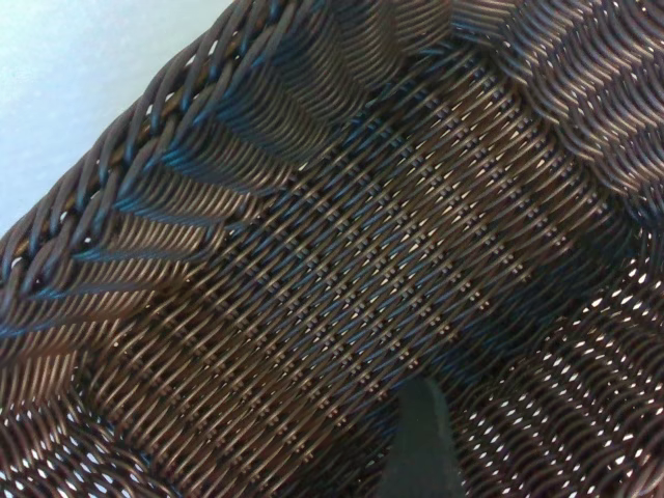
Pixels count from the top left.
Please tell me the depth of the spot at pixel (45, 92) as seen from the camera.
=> 24.1 cm
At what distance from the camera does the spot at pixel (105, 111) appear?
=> 24.3 cm
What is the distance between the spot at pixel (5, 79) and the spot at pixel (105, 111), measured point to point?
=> 4.5 cm
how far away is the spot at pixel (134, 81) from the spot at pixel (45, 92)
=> 4.0 cm
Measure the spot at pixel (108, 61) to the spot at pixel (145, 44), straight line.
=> 1.9 cm
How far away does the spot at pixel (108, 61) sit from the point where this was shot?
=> 23.8 cm
